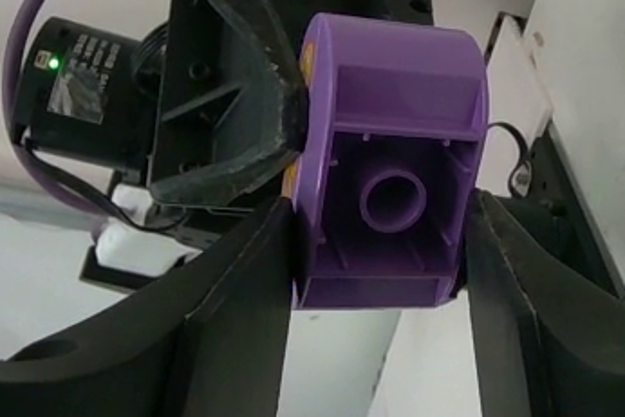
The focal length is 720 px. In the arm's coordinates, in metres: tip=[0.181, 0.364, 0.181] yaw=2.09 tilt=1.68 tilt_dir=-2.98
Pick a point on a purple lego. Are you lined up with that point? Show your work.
Purple lego: pixel (382, 179)
Going straight down, the gripper lands at: (383, 205)
Offset right in the image ≈ 0.007 m
Offset up in the image ≈ 0.000 m
Image right, in the arm's axes = (cos(yaw), sin(yaw)) = (cos(2.09), sin(2.09)) = (-0.496, 0.868)
Image up, in the arm's axes = (-sin(yaw), cos(yaw)) = (-0.868, -0.496)
Move = offset right * image right + offset up * image up = 0.007 * (-0.496, 0.868) + 0.000 * (-0.868, -0.496) = (-0.003, 0.006) m
Goal = tip + move = (0.181, 0.364) + (-0.003, 0.006) = (0.178, 0.370) m
Length of the move = sqrt((-0.003)^2 + 0.006^2) = 0.007 m
Lined up (within 0.02 m)? 0.007 < 0.02, so yes
